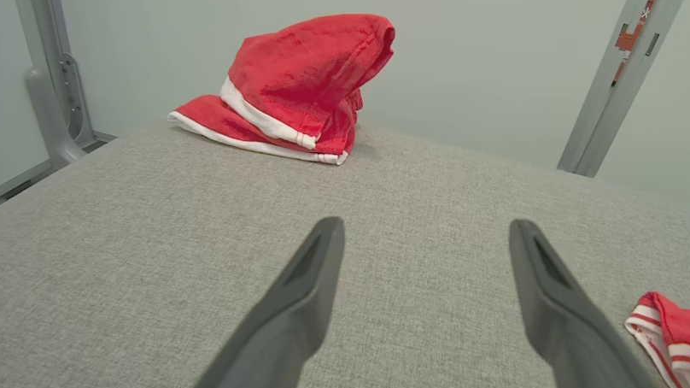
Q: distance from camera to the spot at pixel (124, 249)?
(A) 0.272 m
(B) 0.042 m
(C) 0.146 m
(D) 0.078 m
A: (A) 0.272 m
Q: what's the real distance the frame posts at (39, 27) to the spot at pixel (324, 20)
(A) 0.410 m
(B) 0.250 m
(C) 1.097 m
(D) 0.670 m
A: (D) 0.670 m
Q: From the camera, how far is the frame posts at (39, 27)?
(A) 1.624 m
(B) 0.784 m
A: (B) 0.784 m
